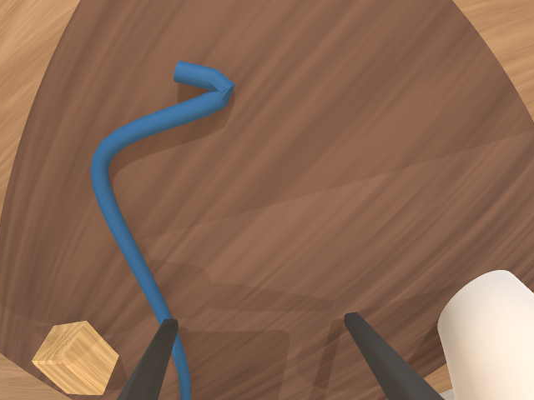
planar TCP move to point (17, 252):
12.2 cm to the left and 1.9 cm up
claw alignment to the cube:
9.0 cm to the left and 3.3 cm down
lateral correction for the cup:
right
